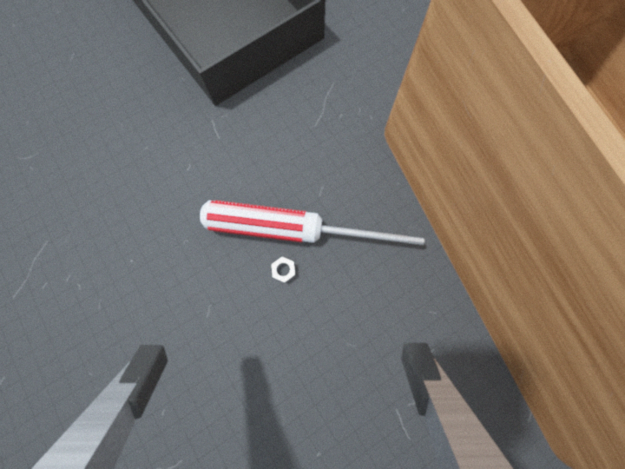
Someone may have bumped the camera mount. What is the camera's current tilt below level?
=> 75 deg
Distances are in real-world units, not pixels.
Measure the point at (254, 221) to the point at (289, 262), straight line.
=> 1.3 in
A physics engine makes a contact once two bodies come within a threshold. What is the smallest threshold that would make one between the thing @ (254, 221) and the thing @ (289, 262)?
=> 0.4 in
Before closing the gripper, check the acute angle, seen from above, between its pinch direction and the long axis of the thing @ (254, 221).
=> 8 deg
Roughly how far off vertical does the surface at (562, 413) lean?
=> 0 deg
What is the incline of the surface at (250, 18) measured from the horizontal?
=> 0 deg
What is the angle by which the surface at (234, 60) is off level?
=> 90 deg
